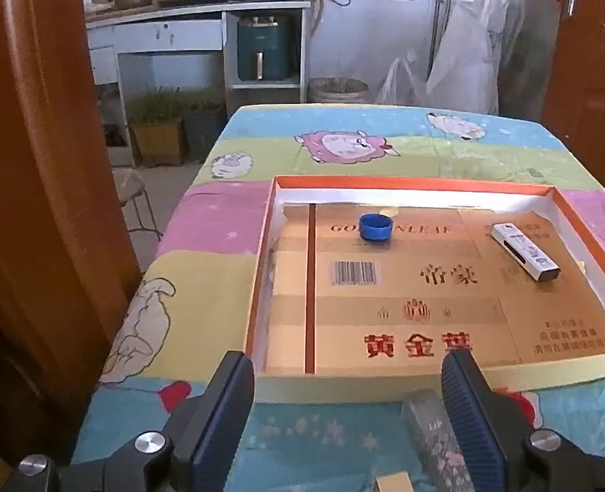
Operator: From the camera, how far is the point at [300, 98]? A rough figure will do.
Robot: ~177 cm
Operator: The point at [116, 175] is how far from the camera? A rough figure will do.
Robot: ~130 cm
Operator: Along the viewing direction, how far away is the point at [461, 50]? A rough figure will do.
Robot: ~135 cm
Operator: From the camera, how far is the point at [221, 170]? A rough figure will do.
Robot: ~49 cm
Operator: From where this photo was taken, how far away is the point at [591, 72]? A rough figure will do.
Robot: ~77 cm
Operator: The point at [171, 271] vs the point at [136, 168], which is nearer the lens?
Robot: the point at [171, 271]
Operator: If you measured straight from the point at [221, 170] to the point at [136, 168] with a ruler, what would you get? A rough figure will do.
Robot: ~163 cm
